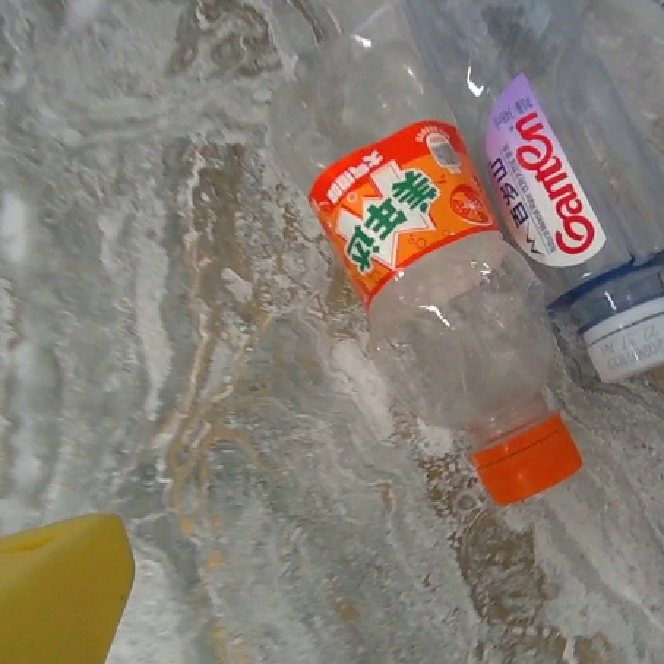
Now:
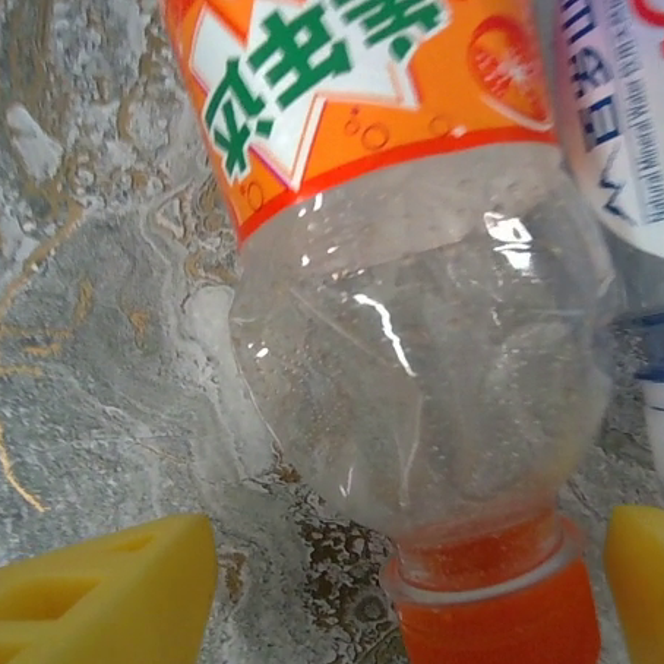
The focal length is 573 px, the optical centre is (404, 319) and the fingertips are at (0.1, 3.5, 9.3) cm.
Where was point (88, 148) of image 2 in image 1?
[265, 282]
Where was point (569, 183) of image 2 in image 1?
[507, 244]
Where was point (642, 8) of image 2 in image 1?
[524, 162]
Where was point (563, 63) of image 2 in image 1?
[498, 190]
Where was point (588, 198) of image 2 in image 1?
[523, 248]
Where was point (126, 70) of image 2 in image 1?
[277, 238]
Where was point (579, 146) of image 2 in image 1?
[514, 226]
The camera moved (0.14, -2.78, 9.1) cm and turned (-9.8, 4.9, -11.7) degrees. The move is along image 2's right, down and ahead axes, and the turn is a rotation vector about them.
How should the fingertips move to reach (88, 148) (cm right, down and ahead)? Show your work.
In image 1: (265, 282)
Lens distortion: small
With the camera's turn undone = (265, 282) rotated by (9.8, -4.9, 11.7) degrees = (228, 145)
Shift in x = 228 − 88 = 140 px
Pixels from centre = 228 − 404 = -176 px
Depth = (focal length × move right − pixels from centre × move ahead) / shift = (573 × 0.14 − (-176) × 9.1) / 140 = (80.22 − (-1601.6)) / 140 = 1681.82 / 140 = 12.0 cm
Right of the camera = (x − centre x) × depth / focal length = (88 − 404) × 12.0 / 573 = -6.6 cm
Down from the camera = (y − centre y) × depth / focal length = (148 − 319) × 12.0 / 573 = -3.6 cm
Offset = (right, down, depth) − fingertips = (-6.6, -3.6, 12.0) − (0.1, 3.5, 9.3) = (-6.7, -7.1, 2.7) cm
Is that point where the fingertips would close? no
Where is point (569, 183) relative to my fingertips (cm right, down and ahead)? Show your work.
In image 1: (507, 244)
Lens distortion: small
With the camera's turn undone = (507, 244) rotated by (9.8, -4.9, 11.7) degrees = (483, 162)
Shift in x = 483 − 569 = -86 px
Pixels from centre = 483 − 404 = 79 px
Depth = (focal length × move right − pixels from centre × move ahead) / shift = (573 × 0.14 − 79 × 9.1) / (-86) = (80.22 − 718.9) / (-86) = -638.68 / (-86) = 7.4 cm
Right of the camera = (x − centre x) × depth / focal length = (569 − 404) × 7.4 / 573 = 2.1 cm
Down from the camera = (y − centre y) × depth / focal length = (183 − 319) × 7.4 / 573 = -1.8 cm
Offset = (right, down, depth) − fingertips = (2.1, -1.8, 7.4) − (0.1, 3.5, 9.3) = (2.0, -5.3, -1.9) cm
Is that point where the fingertips would close? no
